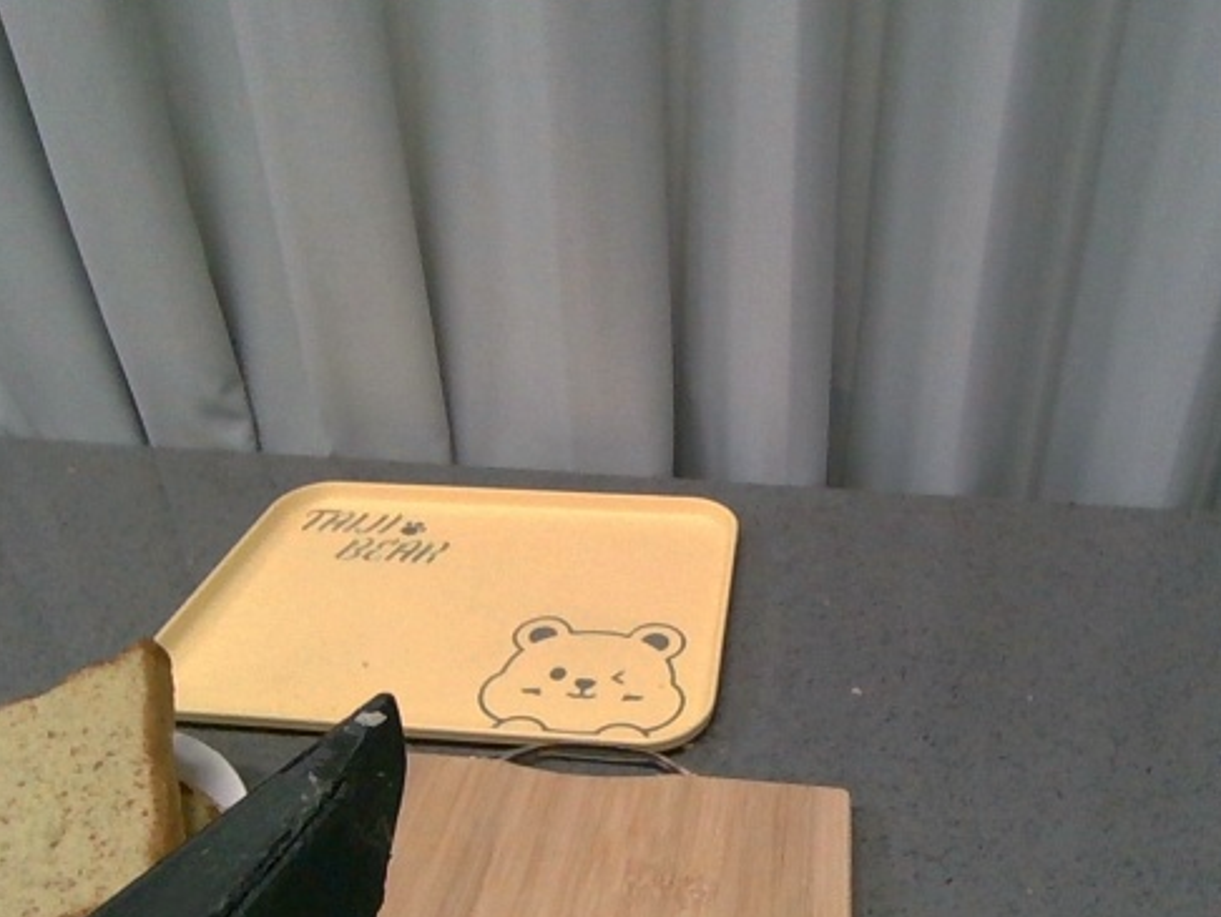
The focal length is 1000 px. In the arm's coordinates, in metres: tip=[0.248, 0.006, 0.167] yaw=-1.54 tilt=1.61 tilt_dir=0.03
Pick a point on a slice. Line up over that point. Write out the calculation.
Slice: at (43, 800)
Going straight down, the gripper lands: below the image
Gap right in the image ≈ -0.258 m
Gap up in the image ≈ 0.191 m
Image right, in the arm's axes = (cos(yaw), sin(yaw)) = (cos(-1.54), sin(-1.54)) = (0.031, -1.000)
Image up, in the arm's axes = (-sin(yaw), cos(yaw)) = (1.000, 0.031)
Move = gap right · image right + gap up · image up = -0.258 · (0.031, -1.000) + 0.191 · (1.000, 0.031) = (0.183, 0.264) m
New position = tip + move = (0.248, 0.006) + (0.183, 0.264) = (0.431, 0.270) m
Length of the move = √(0.183² + 0.264²) = 0.321 m
Already lined up (within 0.02 m)? 0.321 ≥ 0.02, so no
